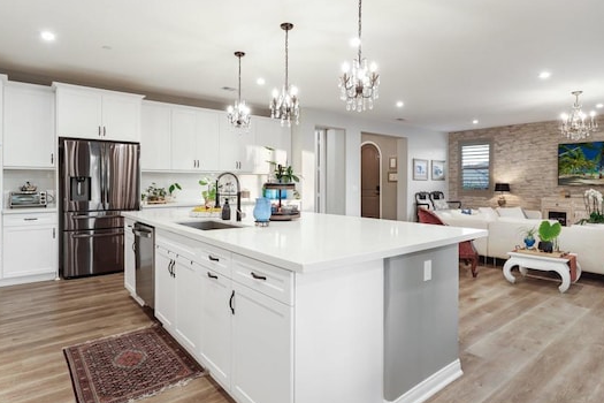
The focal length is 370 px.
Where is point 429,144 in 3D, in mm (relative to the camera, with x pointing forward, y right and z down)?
(10246, 3512, -1584)

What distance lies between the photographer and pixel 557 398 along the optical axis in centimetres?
227

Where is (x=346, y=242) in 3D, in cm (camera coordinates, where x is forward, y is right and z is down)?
(206, 25, 22)

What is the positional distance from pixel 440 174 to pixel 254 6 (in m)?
8.85

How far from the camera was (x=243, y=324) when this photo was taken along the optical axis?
192 cm

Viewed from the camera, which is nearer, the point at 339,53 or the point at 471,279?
the point at 339,53

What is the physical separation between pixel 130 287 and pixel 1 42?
2843mm

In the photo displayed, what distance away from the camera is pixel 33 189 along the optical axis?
4700mm

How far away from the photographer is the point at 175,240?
2.72 metres

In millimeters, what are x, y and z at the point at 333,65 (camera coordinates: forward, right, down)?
(4498, 380, -1688)

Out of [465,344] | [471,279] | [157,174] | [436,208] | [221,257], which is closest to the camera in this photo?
[221,257]

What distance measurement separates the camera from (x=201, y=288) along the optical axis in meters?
2.34

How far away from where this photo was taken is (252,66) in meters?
4.54

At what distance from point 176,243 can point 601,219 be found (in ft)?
20.1

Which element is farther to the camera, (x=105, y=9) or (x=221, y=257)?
(x=105, y=9)

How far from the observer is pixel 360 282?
1882 mm

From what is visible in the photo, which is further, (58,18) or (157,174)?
(157,174)

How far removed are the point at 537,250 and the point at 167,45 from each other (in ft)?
16.2

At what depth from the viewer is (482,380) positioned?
2451mm

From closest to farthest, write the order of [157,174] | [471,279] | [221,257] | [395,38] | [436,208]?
1. [221,257]
2. [395,38]
3. [471,279]
4. [157,174]
5. [436,208]

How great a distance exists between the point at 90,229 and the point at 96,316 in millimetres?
1719

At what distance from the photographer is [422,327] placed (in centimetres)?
221

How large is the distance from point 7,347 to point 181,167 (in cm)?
349
